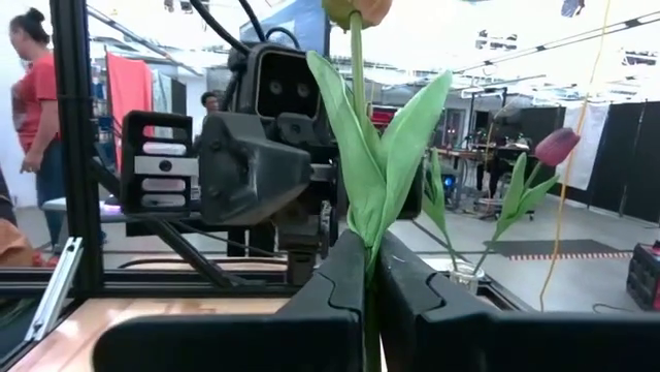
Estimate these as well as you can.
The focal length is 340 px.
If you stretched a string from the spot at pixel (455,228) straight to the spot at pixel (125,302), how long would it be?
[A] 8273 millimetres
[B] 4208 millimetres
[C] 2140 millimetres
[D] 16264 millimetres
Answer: B
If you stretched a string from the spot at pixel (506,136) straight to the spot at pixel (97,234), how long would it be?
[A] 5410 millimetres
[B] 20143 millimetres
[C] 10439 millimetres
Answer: A
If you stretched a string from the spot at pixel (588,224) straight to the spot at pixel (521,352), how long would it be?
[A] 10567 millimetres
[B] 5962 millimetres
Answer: B
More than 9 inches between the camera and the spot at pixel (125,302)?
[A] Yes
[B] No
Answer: A
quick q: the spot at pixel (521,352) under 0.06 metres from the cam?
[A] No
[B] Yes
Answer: B
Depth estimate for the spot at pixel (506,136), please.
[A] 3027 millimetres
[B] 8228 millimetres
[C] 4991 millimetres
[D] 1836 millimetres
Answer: C
